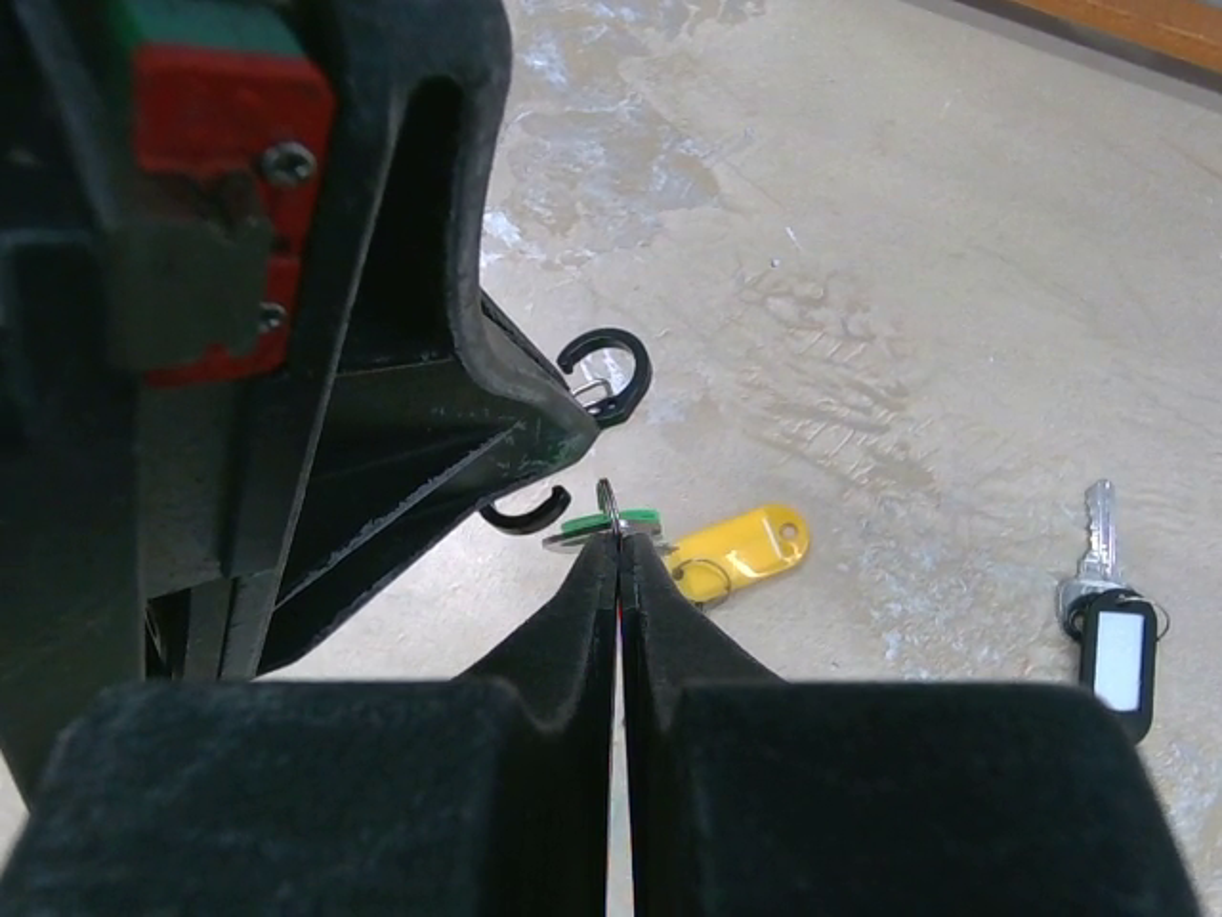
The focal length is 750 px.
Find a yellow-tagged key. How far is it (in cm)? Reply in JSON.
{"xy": [760, 543], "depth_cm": 24.5}
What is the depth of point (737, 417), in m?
0.259
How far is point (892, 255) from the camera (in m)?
0.267
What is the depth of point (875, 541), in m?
0.247
